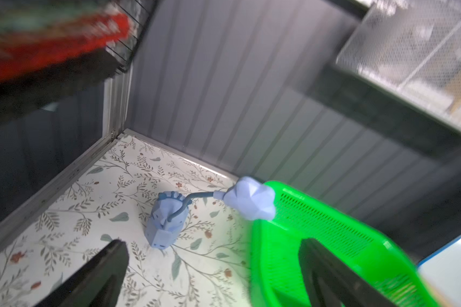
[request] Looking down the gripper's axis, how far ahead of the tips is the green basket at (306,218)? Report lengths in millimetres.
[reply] 243 mm.
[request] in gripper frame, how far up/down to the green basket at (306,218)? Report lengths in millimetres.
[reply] 250 mm down.
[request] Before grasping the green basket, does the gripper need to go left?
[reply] No.
